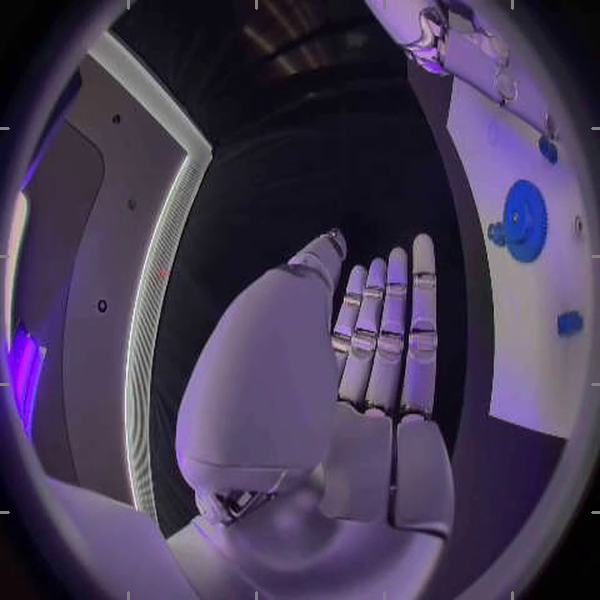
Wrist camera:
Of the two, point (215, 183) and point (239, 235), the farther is point (215, 183).
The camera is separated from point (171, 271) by 1.083m.
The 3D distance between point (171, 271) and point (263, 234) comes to 0.923m.
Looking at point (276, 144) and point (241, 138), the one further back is point (241, 138).
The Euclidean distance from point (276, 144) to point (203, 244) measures 0.662m.
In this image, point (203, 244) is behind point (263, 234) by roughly 0.221m.
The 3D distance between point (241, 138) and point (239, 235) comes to 0.861m.
